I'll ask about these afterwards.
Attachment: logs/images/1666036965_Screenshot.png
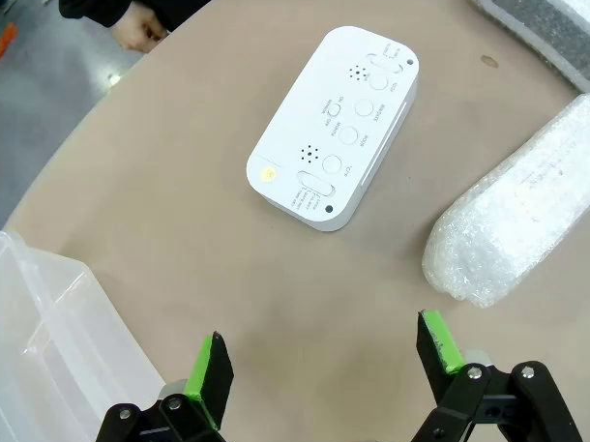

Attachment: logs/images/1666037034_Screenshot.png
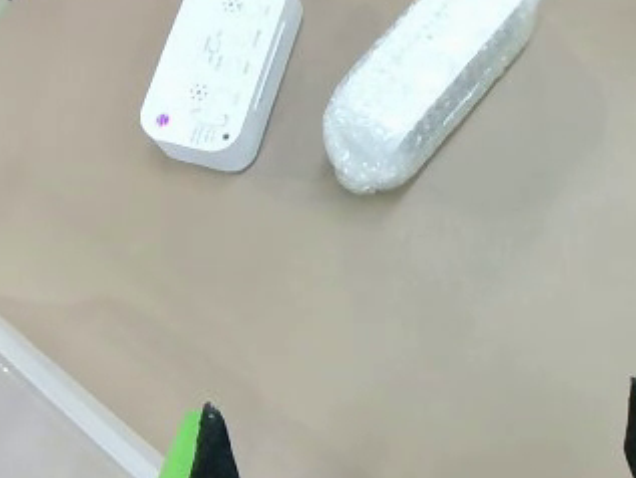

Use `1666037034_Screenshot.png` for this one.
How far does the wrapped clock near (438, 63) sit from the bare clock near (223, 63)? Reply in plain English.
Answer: approx 13.8 cm
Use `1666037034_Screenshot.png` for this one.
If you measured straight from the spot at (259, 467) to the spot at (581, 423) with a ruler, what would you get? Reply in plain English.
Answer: Close to 20.2 cm.
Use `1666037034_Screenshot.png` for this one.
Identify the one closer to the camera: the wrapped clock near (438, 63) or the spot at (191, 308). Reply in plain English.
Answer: It's the wrapped clock near (438, 63).
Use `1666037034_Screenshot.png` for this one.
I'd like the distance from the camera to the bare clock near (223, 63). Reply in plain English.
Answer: It's about 44.8 cm away.
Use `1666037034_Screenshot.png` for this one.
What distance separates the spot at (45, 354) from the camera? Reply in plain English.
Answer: Somewhere near 47.8 cm.
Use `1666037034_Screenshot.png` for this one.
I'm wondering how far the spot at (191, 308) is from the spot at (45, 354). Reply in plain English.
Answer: Roughly 11.3 cm.
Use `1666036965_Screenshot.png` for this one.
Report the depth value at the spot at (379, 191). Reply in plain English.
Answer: 24.6 cm or so.
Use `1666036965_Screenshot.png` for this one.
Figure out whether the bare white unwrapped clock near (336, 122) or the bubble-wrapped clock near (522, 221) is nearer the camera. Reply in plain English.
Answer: The bubble-wrapped clock is the nearer one.
